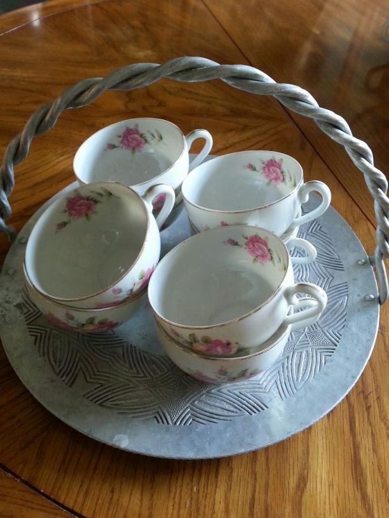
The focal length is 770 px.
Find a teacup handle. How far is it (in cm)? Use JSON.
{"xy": [305, 199], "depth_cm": 50.5}
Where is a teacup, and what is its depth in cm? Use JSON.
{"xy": [229, 288], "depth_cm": 51.3}
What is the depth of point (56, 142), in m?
0.626
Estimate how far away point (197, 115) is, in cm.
64.2
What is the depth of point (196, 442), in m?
0.446
